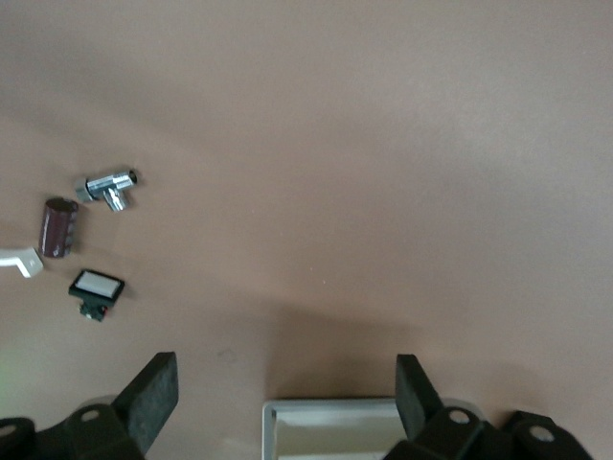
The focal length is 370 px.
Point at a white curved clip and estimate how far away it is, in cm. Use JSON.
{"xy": [26, 259], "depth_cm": 40.9}
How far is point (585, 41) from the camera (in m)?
0.354
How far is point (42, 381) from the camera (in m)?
0.515
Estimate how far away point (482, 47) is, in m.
0.351
